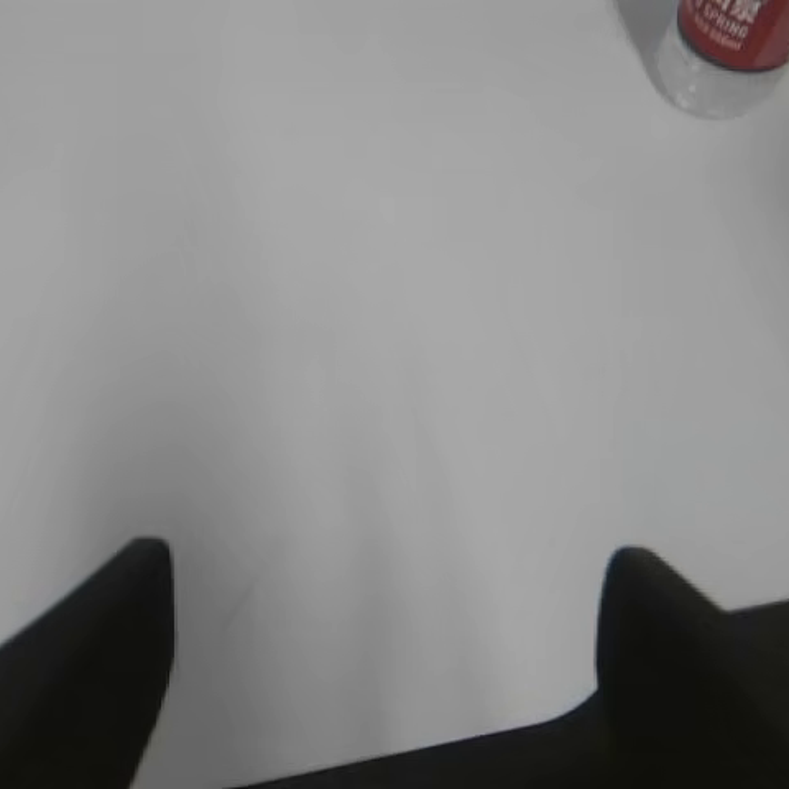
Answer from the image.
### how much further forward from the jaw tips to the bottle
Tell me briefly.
Approx. 11.9 inches.

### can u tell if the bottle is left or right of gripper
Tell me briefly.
Confirmed: right.

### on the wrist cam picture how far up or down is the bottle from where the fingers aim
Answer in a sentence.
That's 2.9 inches up, gripper frame.

